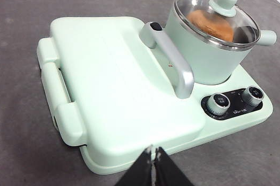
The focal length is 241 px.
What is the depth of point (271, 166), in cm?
42.6
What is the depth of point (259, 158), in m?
0.43
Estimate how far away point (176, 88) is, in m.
0.34
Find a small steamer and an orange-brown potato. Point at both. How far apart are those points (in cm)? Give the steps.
Small steamer: pixel (205, 50), depth ≈ 37.7 cm
Orange-brown potato: pixel (210, 24), depth ≈ 41.1 cm
Difference across the image ≈ 5.2 cm
Depth difference = 41.1 - 37.7 = 3.4 cm
Distance = √(difference across the image² + depth difference²) = √(5.2² + 3.4²) = 6.2 cm
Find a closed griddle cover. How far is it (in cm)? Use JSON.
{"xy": [112, 76], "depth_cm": 33.6}
